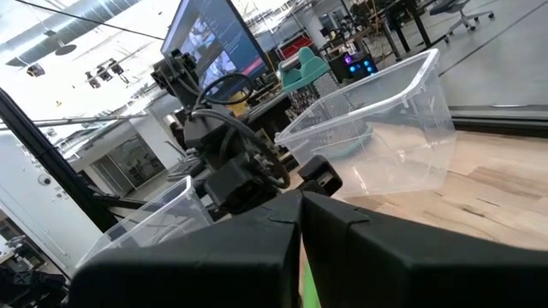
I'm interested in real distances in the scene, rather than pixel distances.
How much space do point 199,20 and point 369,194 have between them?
1.022m

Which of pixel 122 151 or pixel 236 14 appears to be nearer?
pixel 236 14

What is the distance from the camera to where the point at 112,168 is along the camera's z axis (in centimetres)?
441.5

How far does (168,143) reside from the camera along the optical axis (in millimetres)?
4817

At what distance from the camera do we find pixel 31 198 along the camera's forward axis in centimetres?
360.2

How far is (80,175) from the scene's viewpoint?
26.71 inches

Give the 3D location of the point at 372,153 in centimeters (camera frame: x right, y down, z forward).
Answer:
(14.2, -0.4, 39.5)

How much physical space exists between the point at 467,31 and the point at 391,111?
522.7cm

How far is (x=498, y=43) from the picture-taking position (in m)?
3.391

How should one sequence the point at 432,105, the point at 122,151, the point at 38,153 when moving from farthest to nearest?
the point at 122,151, the point at 38,153, the point at 432,105

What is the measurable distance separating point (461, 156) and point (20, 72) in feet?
16.359

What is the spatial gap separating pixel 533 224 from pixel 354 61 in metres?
4.994

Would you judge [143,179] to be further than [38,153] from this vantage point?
Yes

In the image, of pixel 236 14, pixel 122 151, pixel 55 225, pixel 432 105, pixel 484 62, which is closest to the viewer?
pixel 432 105

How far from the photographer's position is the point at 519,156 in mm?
346

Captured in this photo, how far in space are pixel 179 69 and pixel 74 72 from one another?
4.489m

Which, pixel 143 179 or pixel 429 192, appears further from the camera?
pixel 143 179

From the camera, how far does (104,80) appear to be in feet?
13.581

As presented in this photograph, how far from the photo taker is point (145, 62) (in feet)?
14.359

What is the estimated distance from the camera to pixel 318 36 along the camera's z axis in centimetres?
455.9

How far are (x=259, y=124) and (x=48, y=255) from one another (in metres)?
4.012

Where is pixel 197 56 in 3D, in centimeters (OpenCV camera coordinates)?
(-36.1, -47.5, 131.5)

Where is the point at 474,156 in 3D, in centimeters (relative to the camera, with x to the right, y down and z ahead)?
(28.8, 0.1, 39.3)
